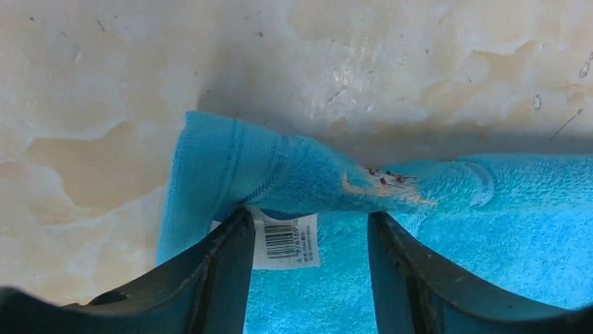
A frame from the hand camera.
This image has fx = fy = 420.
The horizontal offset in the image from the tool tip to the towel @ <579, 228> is 12.5 cm right.
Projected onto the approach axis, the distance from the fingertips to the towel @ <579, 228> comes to 2.0 cm.
